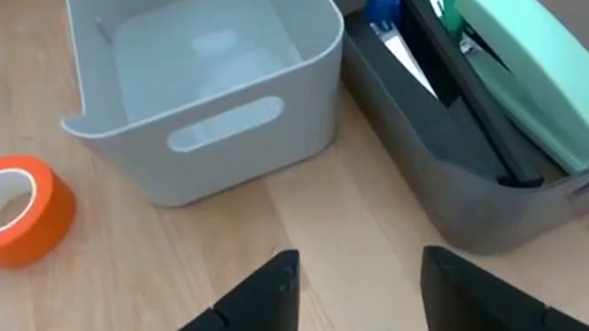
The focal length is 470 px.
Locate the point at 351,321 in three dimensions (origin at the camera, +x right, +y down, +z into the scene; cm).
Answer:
(2.8, 7.6, 22.5)

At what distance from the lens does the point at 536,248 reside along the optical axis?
0.232 meters

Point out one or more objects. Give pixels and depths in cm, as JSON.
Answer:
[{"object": "grey bin", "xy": [530, 198], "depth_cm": 16.5}]

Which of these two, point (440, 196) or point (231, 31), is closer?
point (440, 196)

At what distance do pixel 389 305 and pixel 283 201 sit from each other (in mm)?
83

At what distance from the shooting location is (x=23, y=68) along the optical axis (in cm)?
36.1

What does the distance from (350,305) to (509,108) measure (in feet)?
0.476

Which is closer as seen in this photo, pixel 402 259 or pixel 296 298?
pixel 296 298

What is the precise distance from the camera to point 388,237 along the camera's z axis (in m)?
0.247

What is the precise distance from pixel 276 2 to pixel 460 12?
0.135 meters

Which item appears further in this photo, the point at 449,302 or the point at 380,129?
the point at 380,129

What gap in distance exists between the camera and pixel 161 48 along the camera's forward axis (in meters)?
0.349

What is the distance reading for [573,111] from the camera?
226mm

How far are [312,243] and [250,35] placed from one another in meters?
0.169

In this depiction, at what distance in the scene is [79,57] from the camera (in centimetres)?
27.4

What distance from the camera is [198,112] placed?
21.0 centimetres

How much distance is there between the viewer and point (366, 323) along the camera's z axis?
8.84 inches

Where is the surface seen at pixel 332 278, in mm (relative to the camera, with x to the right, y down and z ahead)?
(20, 58, 239)
